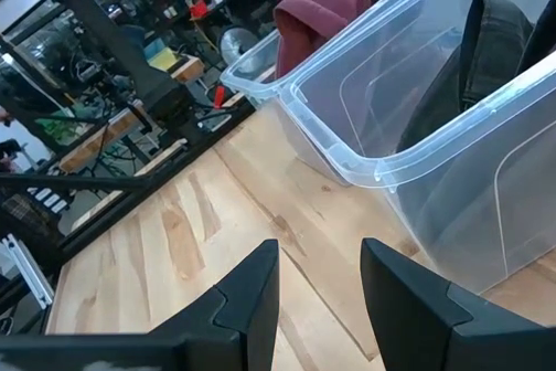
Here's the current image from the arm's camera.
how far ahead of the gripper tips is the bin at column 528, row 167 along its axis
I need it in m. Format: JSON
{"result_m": 0.087}
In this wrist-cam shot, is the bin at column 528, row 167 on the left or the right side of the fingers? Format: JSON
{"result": "right"}
